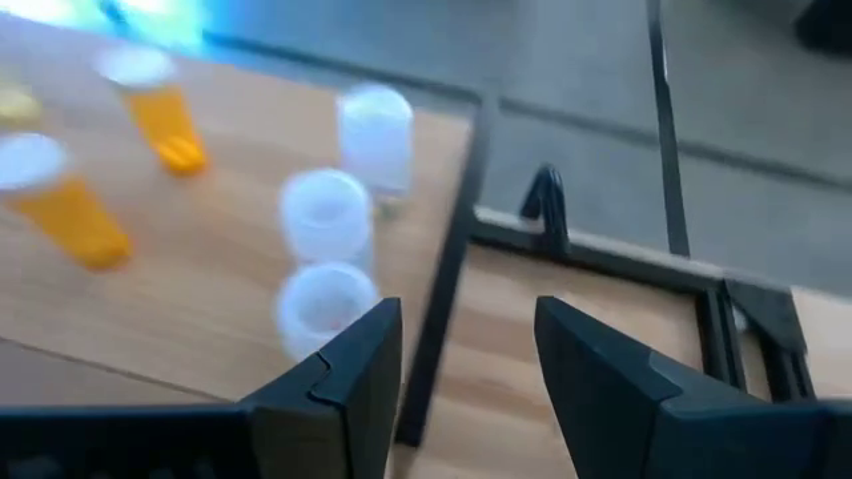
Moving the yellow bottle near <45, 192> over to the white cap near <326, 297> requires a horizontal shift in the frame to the right.
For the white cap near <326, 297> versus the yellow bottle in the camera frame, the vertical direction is down.
